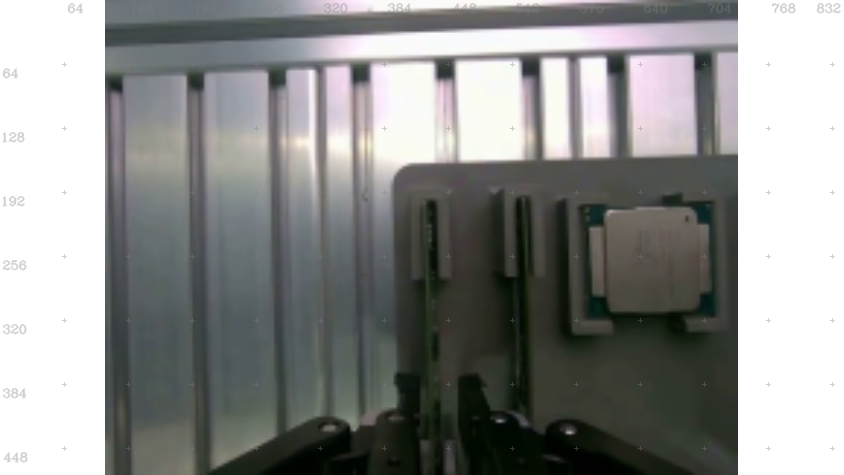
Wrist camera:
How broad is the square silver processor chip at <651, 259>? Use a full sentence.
The square silver processor chip at <651, 259> has a width of 3.8 cm.
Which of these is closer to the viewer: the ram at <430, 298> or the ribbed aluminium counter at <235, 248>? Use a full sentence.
Of the two, the ram at <430, 298> and the ribbed aluminium counter at <235, 248>, the one nearest the camera is the ram.
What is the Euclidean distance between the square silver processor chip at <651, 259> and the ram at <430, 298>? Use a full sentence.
Going straight from the square silver processor chip at <651, 259> to the ram at <430, 298> covers 9.1 cm.
